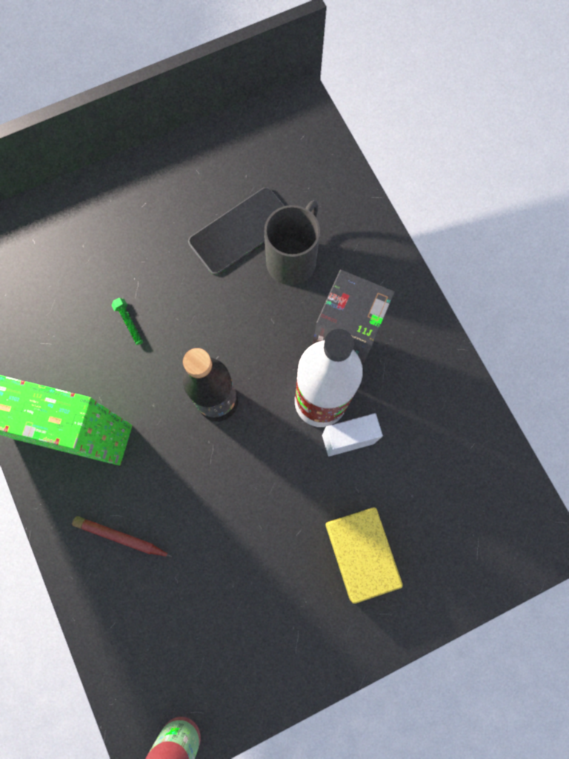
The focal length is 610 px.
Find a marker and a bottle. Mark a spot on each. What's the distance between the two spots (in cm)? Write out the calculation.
Marker: pixel (118, 537), depth ~ 84.9 cm
Bottle: pixel (209, 385), depth ~ 73.5 cm
Gap across the image ~ 25.2 cm
Depth gap = 84.9 - 73.5 = 11.4 cm
Distance = sqrt(gap across the image**2 + depth gap**2) = sqrt(25.2**2 + 11.4**2) = 27.7 cm
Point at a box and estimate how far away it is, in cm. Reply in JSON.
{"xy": [61, 421], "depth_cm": 69.6}
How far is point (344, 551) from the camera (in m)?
0.825
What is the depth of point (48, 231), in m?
0.969
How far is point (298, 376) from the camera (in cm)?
72.5
